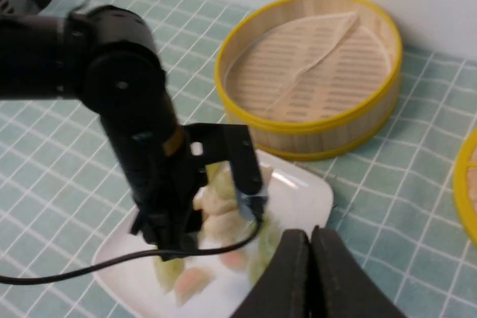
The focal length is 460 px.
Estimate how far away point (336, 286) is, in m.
0.09
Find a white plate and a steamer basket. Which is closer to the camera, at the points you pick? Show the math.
White plate: pixel (300, 194), depth ≈ 57.7 cm
Steamer basket: pixel (307, 77), depth ≈ 66.6 cm
Compare the depths: 57.7 < 66.6
Closer to the camera: white plate
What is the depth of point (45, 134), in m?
0.73
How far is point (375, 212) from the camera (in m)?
0.56
